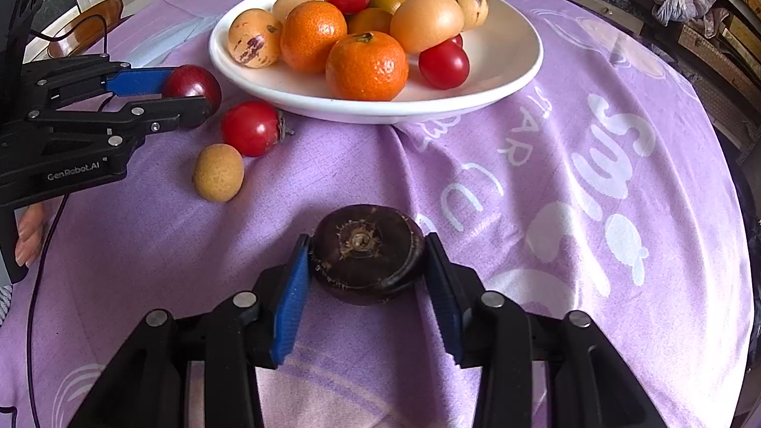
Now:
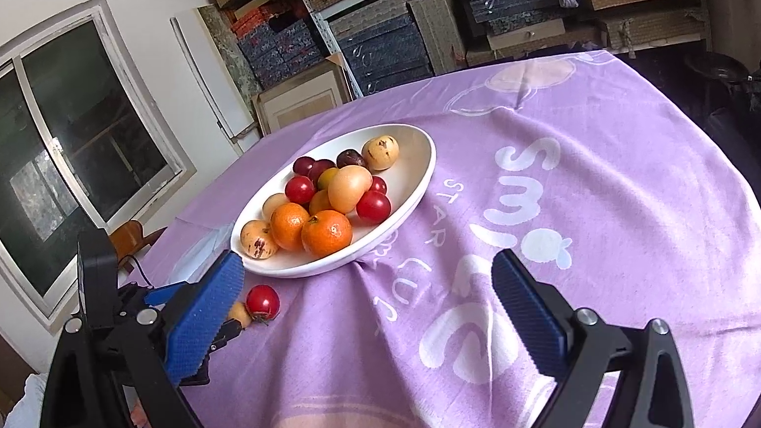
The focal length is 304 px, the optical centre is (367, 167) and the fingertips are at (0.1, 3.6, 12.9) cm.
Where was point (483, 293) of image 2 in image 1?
[575, 271]
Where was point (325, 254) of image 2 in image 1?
[357, 97]
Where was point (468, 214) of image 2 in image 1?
[559, 146]
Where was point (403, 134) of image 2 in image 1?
[497, 6]
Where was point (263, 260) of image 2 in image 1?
[249, 69]
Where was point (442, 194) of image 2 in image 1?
[534, 101]
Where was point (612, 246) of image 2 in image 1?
[674, 287]
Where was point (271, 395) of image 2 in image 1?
[194, 298]
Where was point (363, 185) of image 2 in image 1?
[454, 26]
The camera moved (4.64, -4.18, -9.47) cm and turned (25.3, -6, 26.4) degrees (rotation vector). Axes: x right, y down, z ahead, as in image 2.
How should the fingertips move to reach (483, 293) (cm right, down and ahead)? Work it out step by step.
In image 1: (575, 271)
Lens distortion: too large to triangulate
Estimated depth ≈ 16.8 cm
Right of the camera ≈ 7.3 cm
Down from the camera ≈ 7.8 cm
From the fingertips = (right, down, depth) - fingertips = (7.3, 7.8, 16.8) - (0.1, 3.6, 12.9) = (7.2, 4.2, 3.9) cm
Is that point where the fingertips would close? no
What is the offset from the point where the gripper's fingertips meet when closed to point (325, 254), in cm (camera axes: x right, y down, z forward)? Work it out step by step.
In image 1: (357, 97)
Lens distortion: small
With the camera's turn undone = (357, 97) rotated by (-25.3, 6, -26.4) degrees = (389, 233)
Shift in x = 389 - 325 = 64 px
Pixels from centre = 389 - 367 = 22 px
Depth = (focal length · move right - pixels from centre · move ahead) / shift = (304 · 4.64 - 22 · (-9.47)) / 64 = (1410.56 - (-208.34)) / 64 = 1618.9 / 64 = 25.3 cm
Right of the camera ≈ -3.6 cm
Down from the camera ≈ 7.5 cm
From the fingertips = (right, down, depth) - fingertips = (-3.6, 7.5, 25.3) - (0.1, 3.6, 12.9) = (-3.7, 3.9, 12.4) cm
Is that point where the fingertips would close? no
